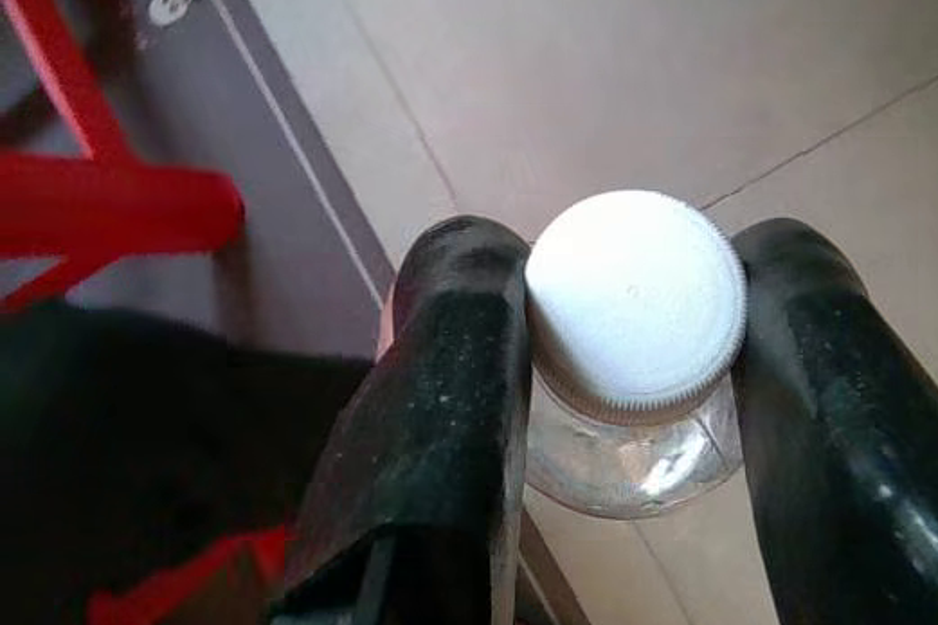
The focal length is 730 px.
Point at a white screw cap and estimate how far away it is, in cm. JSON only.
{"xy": [640, 301], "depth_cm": 8.2}
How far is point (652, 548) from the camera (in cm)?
66.1
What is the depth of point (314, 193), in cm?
72.7
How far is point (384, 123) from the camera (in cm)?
71.1
